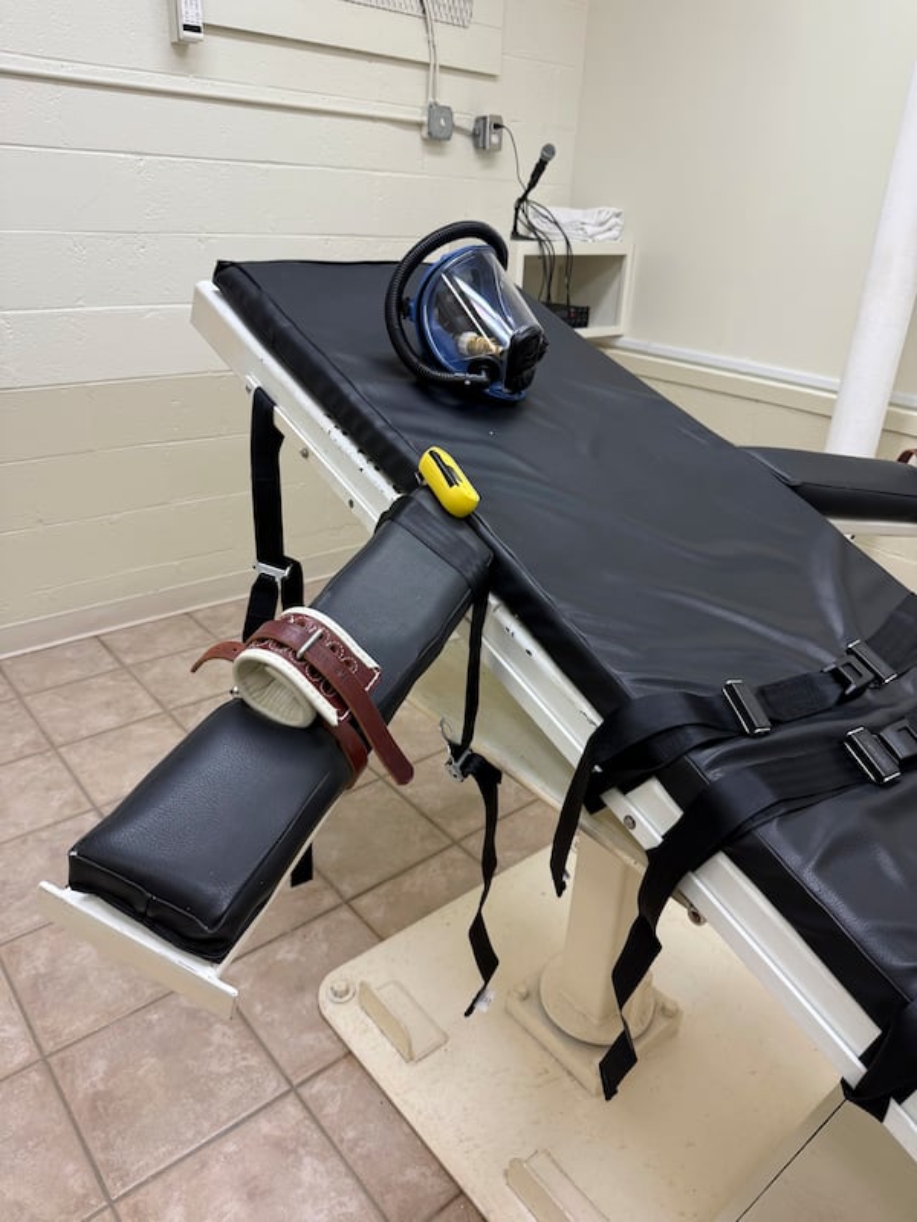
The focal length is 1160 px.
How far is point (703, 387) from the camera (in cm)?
280.6
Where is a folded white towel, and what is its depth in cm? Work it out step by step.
Pixel: (583, 223)
Opposite edges: (538, 222), (622, 225)
Apparent size = √((622 − 538)² + (225 − 222)²) = 84 px
Physical size ≈ 20.5 cm
Depth = focal length × physical size ÷ apparent size = 1160 × 20.5 ÷ 84 = 283.1 cm
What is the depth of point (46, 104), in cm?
217.4
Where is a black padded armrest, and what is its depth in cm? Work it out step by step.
Pixel: (266, 766)
Opposite edges: (138, 917), (463, 523)
Apparent size = √((463 − 138)² + (917 − 523)²) = 511 px
Physical size ≈ 49.5 cm
Depth = focal length × physical size ÷ apparent size = 1160 × 49.5 ÷ 511 = 112.4 cm
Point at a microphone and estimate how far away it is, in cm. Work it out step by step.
Pixel: (531, 185)
Opposite edges: (511, 235), (550, 144)
Apparent size = √((550 − 511)² + (235 − 144)²) = 99 px
Physical size ≈ 23.4 cm
Depth = focal length × physical size ÷ apparent size = 1160 × 23.4 ÷ 99 = 274.2 cm
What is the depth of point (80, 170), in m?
2.246
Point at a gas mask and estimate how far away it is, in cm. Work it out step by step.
Pixel: (465, 315)
Opposite edges: (422, 239), (512, 397)
Apparent size = √((512 − 422)² + (397 − 239)²) = 182 px
Physical size ≈ 24.1 cm
Depth = focal length × physical size ÷ apparent size = 1160 × 24.1 ÷ 182 = 153.6 cm
